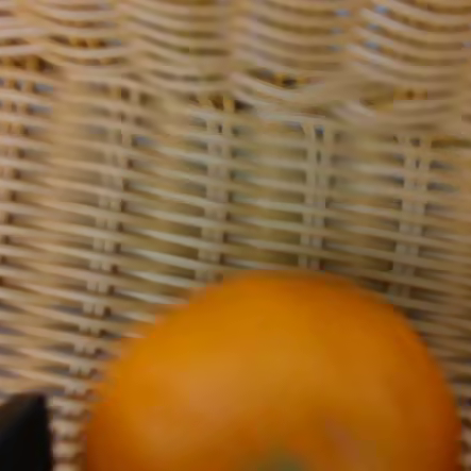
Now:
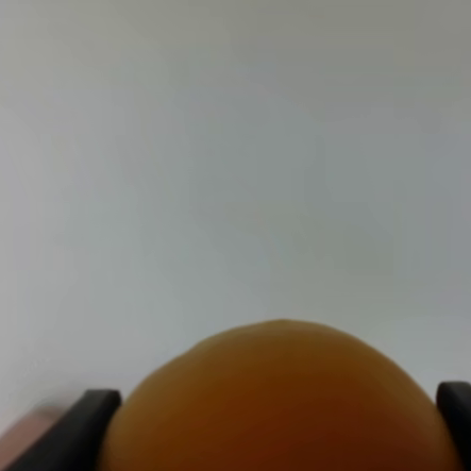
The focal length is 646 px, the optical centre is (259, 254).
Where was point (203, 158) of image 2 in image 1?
out of view
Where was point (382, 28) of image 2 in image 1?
out of view
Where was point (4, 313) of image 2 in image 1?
out of view
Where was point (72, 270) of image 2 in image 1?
out of view
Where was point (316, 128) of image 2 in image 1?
out of view
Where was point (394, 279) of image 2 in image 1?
out of view
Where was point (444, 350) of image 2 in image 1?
out of view
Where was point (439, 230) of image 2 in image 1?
out of view
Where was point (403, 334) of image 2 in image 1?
out of view
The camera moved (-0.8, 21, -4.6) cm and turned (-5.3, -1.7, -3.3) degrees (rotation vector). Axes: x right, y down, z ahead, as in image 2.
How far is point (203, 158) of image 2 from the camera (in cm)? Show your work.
Match in image 1: out of view, so can't triangulate
Depth by eye ≈ 24.0 cm
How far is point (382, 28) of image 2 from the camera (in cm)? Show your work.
Match in image 1: out of view, so can't triangulate
Depth by eye ≈ 23.2 cm
